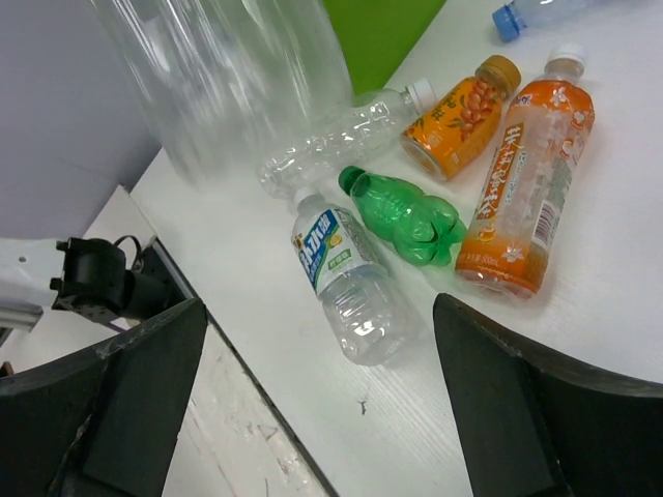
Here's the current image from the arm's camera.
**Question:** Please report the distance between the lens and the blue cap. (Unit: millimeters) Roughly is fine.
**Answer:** 395

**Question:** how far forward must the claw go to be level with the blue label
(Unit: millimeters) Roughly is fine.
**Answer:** 136

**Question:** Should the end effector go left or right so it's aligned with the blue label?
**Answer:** right

